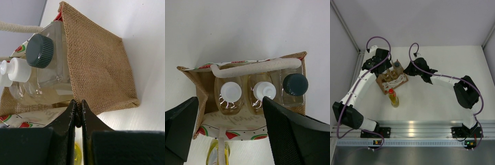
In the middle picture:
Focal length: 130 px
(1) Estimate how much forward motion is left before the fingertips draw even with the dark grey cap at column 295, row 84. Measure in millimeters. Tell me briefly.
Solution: Close to 47 mm.
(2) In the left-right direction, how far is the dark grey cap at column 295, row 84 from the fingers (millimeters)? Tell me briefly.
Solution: Close to 100 mm to the right.
